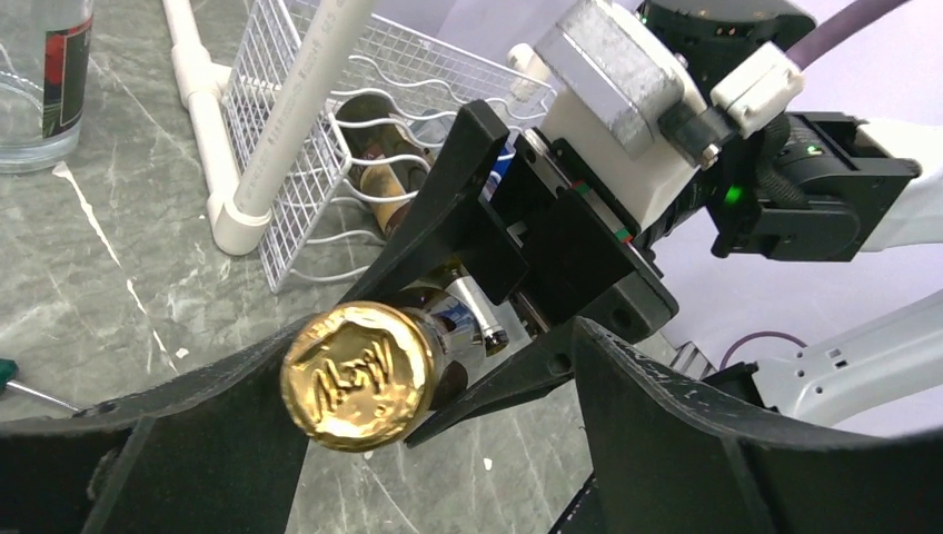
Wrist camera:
1. Is the gold foil cap small enough across to fit a 10 millimetres opening? Write 1 for yes and 0 for no.
0
2. distance from camera to the gold foil cap, in millimeters?
91
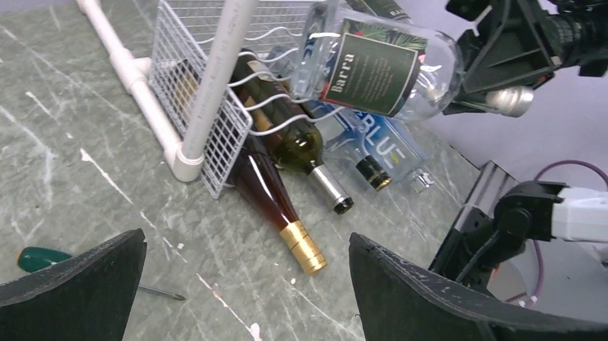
3. Is the dark label small enough across to fit a 130 millimetres opening? Write 1 for yes and 0 for no.
1
4. distance from camera to the dark label, in millimeters?
316
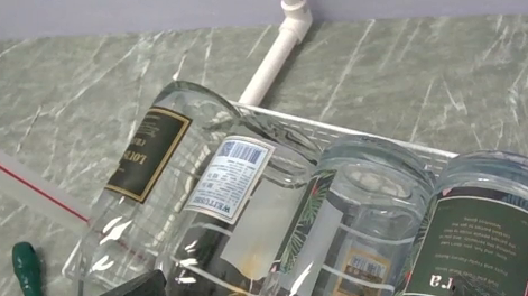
5. distance from camera to the dark green label @ [480, 247], in millimeters?
279
